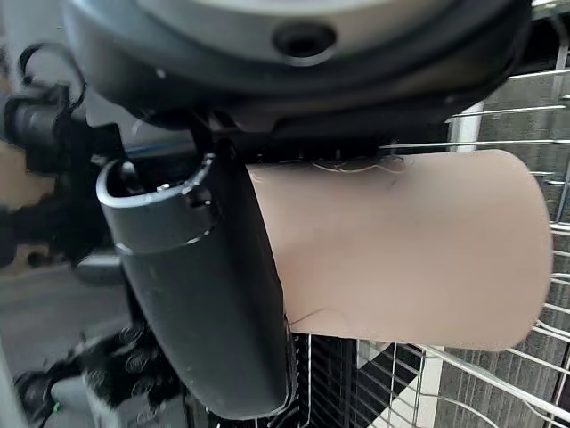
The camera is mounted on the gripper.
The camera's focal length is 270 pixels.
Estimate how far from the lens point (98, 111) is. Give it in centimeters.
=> It's about 5.6 cm away.
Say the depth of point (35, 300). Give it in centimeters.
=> I'd estimate 21.1 cm.
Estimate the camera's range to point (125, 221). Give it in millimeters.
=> Roughly 55 mm.
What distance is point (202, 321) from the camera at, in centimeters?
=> I'd estimate 6.6 cm.
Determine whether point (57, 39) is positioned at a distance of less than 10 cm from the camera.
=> no
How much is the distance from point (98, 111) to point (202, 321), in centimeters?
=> Straight line: 5.2 cm.
